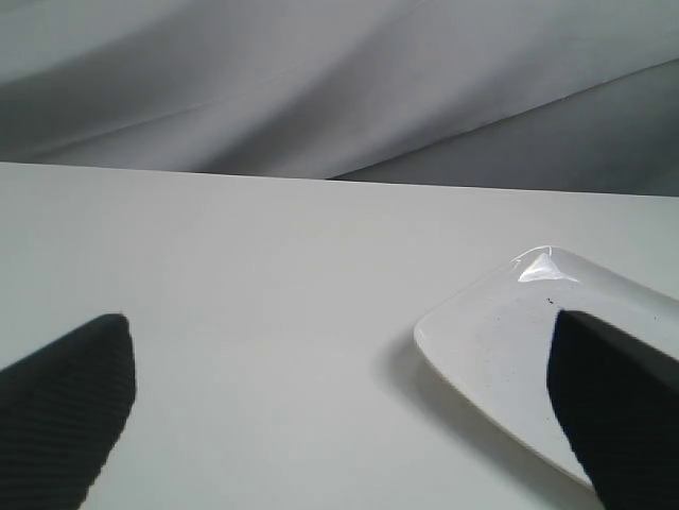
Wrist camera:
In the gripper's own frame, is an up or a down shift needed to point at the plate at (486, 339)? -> down
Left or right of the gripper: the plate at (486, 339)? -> right
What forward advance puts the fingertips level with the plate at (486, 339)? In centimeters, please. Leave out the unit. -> 24.7
